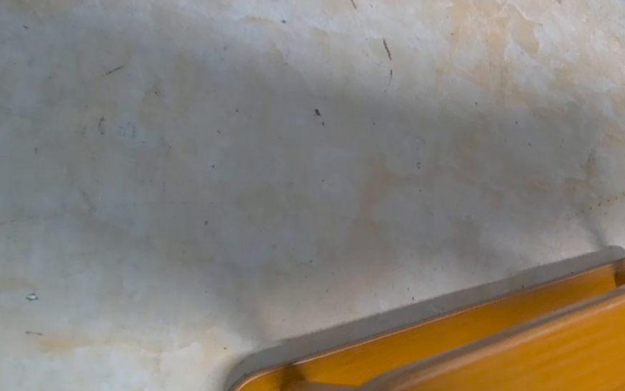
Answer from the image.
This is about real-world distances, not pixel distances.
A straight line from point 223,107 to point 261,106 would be 17 mm long.
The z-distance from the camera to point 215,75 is 253 mm.
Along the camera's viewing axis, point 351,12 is 288 mm out.
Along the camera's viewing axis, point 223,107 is 249 mm out.
